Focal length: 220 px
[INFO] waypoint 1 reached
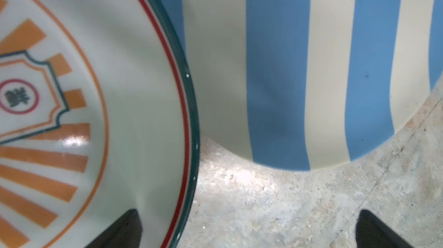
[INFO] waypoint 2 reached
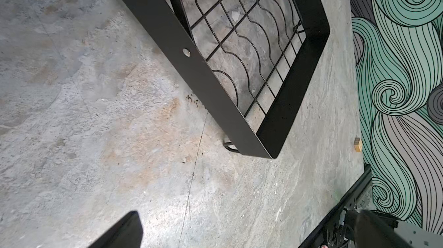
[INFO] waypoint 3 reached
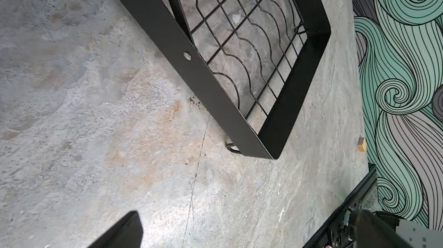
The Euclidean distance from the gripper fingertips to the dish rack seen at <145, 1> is 170 millimetres.
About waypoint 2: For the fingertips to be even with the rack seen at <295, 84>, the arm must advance 260 millimetres.
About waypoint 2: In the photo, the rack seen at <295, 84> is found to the right of the gripper.
